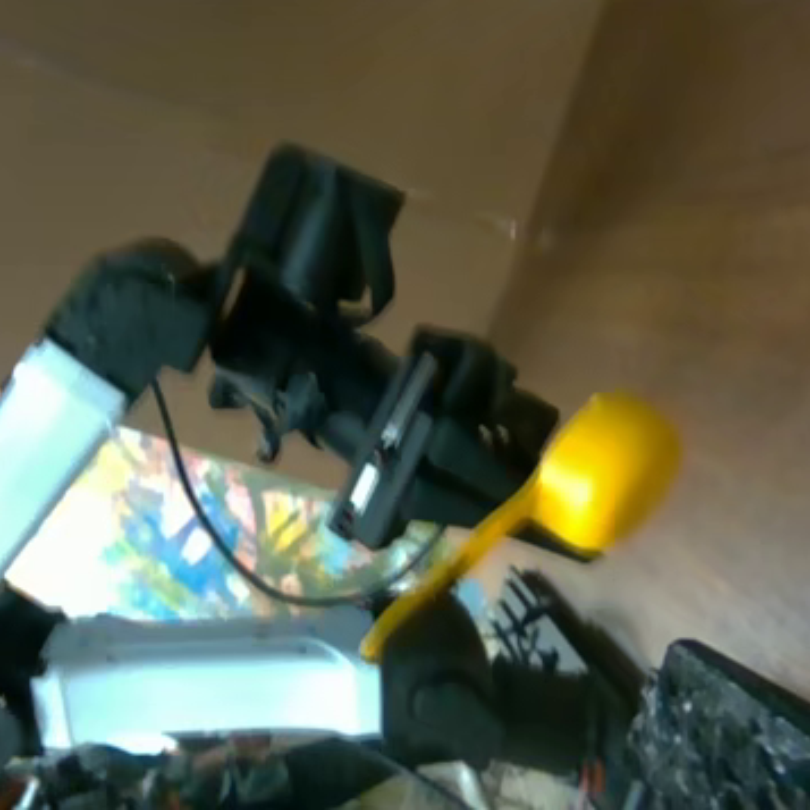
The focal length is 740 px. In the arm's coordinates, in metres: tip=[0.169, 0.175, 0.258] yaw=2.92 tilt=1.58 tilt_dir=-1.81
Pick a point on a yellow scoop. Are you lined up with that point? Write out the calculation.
Yellow scoop: pixel (593, 488)
Spot straight below the gripper: right of the image
Gap right in the image ≈ -0.032 m
Gap up in the image ≈ 0.161 m
Image right, in the arm's axes = (cos(yaw), sin(yaw)) = (cos(2.92), sin(2.92)) = (-0.976, 0.220)
Image up, in the arm's axes = (-sin(yaw), cos(yaw)) = (-0.220, -0.976)
Move = gap right × image right + gap up × image up = -0.032 × (-0.976, 0.220) + 0.161 × (-0.220, -0.976) = (-0.004, -0.164) m
Target = tip + move = (0.169, 0.175) + (-0.004, -0.164) = (0.165, 0.011) m
Distance to move = √((-0.004)² + (-0.164)²) = 0.164 m
Lined up (within 0.02 m)? 0.164 ≥ 0.02, so no
